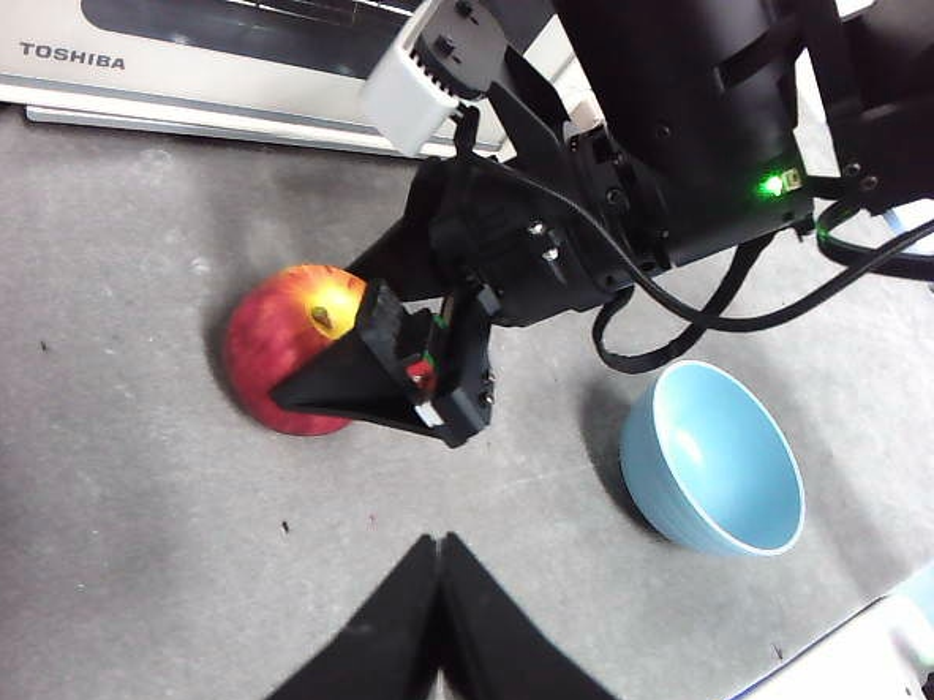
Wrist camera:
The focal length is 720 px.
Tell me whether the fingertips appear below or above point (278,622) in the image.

above

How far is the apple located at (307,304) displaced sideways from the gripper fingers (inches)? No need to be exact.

left 2 in

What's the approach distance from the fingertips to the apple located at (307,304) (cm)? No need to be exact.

19 cm

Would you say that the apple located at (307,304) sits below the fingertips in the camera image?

no

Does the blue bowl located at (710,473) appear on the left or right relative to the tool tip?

right

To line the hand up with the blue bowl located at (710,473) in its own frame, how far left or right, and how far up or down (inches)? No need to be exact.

right 7 in / down 6 in

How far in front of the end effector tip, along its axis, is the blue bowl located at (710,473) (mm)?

322 mm

